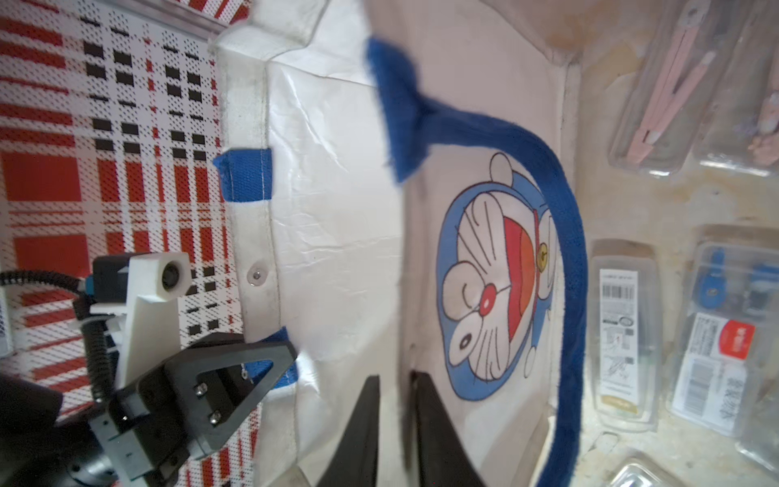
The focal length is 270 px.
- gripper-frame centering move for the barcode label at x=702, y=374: Right: 236 millimeters, down: 88 millimeters
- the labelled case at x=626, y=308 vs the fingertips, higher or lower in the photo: Higher
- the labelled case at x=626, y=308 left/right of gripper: Right
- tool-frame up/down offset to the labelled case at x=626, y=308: Down: 64 millimeters
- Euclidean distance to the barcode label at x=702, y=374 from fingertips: 265 millimeters
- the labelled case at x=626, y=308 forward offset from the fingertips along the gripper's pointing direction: 123 millimeters
